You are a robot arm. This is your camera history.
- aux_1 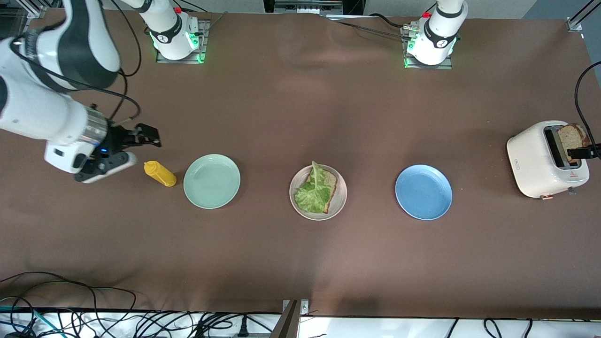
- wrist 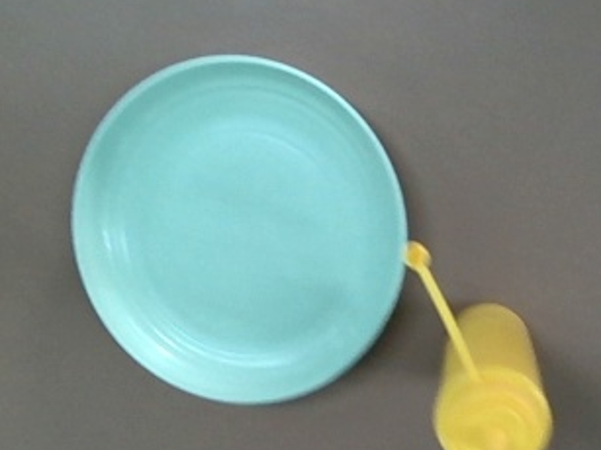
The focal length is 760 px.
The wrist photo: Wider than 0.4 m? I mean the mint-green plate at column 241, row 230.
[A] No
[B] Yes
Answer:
A
